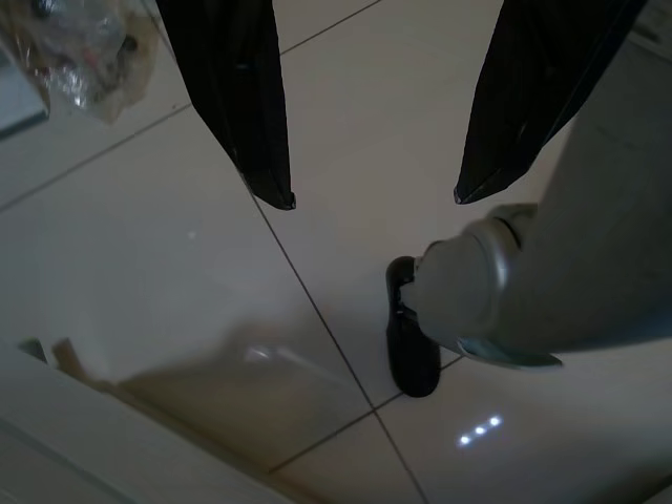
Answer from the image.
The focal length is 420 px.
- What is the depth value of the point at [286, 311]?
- 0.603 m
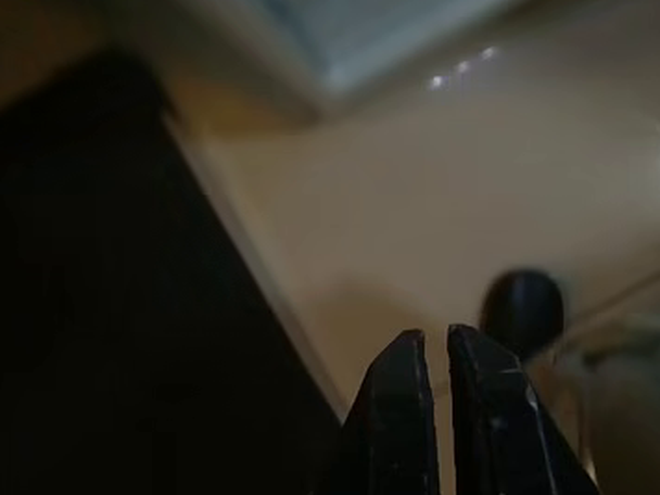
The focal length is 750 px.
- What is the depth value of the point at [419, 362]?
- 0.091 m
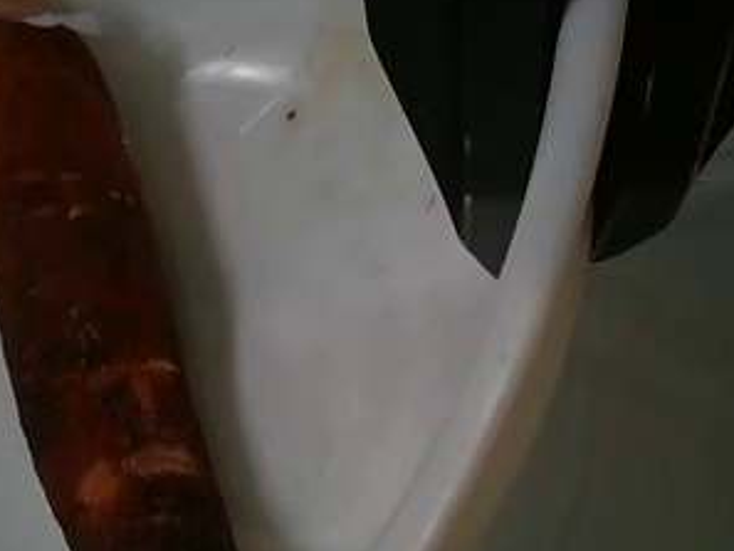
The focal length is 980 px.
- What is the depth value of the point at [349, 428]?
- 0.118 m
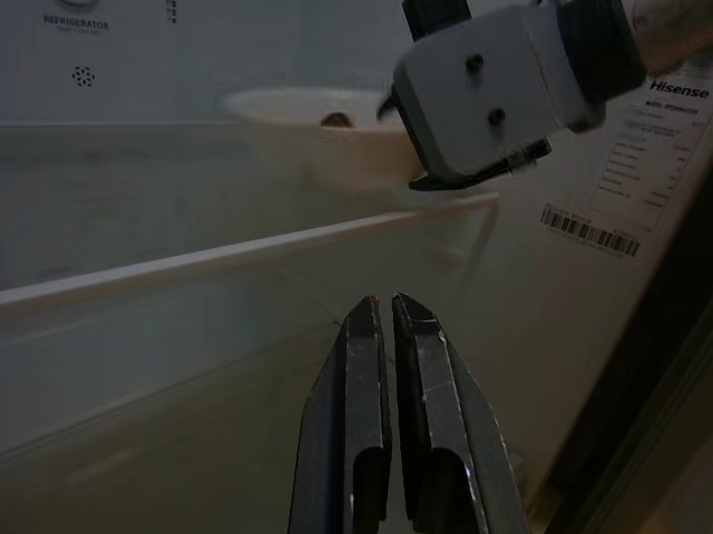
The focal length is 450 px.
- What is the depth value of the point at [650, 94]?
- 0.263 m
